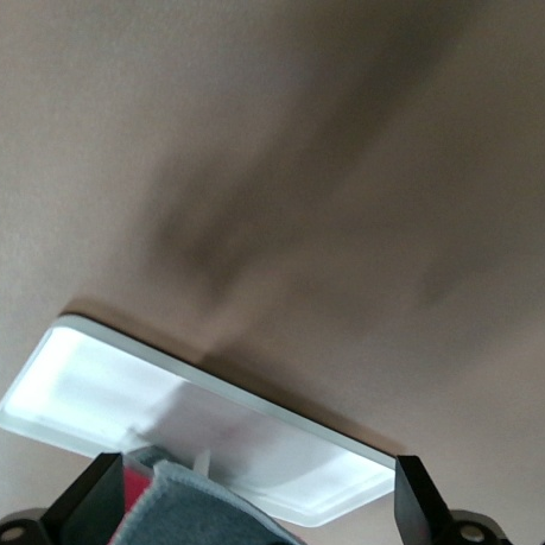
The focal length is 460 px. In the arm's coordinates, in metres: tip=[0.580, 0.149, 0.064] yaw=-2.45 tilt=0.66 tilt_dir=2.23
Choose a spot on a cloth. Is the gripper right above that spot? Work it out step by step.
Cloth: at (187, 525)
Spot straight below the gripper: (269, 320)
Gap right in the image ≈ -0.033 m
Gap up in the image ≈ -0.043 m
Image right, in the arm's axes = (cos(yaw), sin(yaw)) = (cos(-2.45), sin(-2.45)) = (-0.770, -0.638)
Image up, in the arm's axes = (-sin(yaw), cos(yaw)) = (0.638, -0.770)
Move = gap right × image right + gap up × image up = -0.033 × (-0.770, -0.638) + (-0.043) × (0.638, -0.770) = (-0.002, 0.054) m
Goal = tip + move = (0.580, 0.149) + (-0.002, 0.054) = (0.578, 0.203) m
Length of the move = √((-0.002)² + 0.054²) = 0.054 m
Lined up (within 0.02 m)? 0.054 ≥ 0.02, so no
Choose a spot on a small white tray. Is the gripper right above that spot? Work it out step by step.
Small white tray: at (94, 391)
Spot straight below the gripper: (269, 320)
Gap right in the image ≈ -0.096 m
Gap up in the image ≈ -0.049 m
Image right, in the arm's axes = (cos(yaw), sin(yaw)) = (cos(-2.45), sin(-2.45)) = (-0.770, -0.638)
Image up, in the arm's axes = (-sin(yaw), cos(yaw)) = (0.638, -0.770)
Move = gap right × image right + gap up × image up = -0.096 × (-0.770, -0.638) + (-0.049) × (0.638, -0.770) = (0.043, 0.099) m
Goal = tip + move = (0.580, 0.149) + (0.043, 0.099) = (0.623, 0.248) m
Length of the move = √(0.043² + 0.099²) = 0.108 m
Lined up (within 0.02 m)? 0.108 ≥ 0.02, so no
